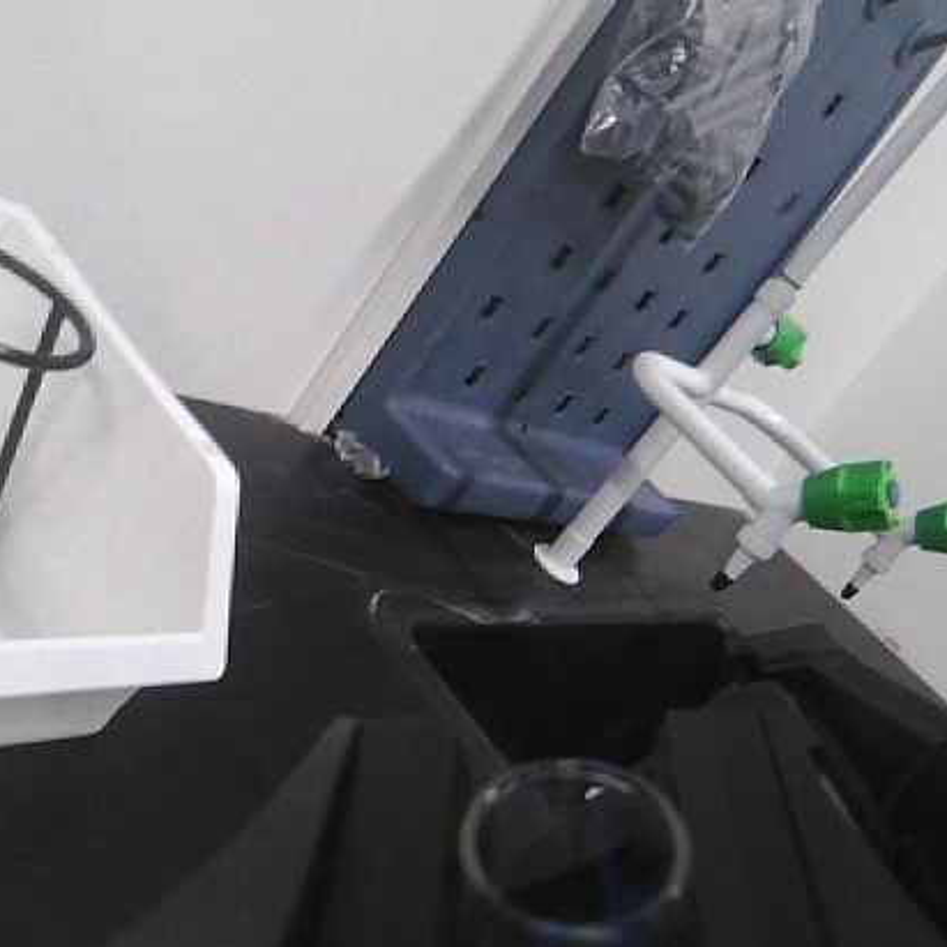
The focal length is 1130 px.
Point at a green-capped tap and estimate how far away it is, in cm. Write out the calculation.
Location: (849, 496)
Endpoints: (802, 496), (897, 496)
Size in the image = 897 - 802 = 95 px
Actual size ≈ 5.2 cm
Distance from the camera = focal length · actual size / size in the image = 1130 · 5.2 / 95 = 61.9 cm
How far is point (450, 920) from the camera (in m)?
0.087
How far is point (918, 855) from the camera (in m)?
0.241
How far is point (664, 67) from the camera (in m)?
0.681
